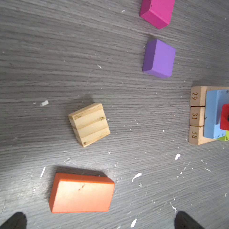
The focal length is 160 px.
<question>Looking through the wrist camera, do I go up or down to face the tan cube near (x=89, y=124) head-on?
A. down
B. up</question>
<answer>B</answer>
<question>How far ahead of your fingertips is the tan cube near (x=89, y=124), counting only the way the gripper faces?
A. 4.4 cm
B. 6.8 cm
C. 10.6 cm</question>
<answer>B</answer>
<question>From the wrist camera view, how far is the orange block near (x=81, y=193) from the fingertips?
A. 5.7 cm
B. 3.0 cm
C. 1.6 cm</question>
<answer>A</answer>
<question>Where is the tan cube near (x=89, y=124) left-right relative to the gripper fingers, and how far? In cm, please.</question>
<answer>Left by 0.6 cm.</answer>
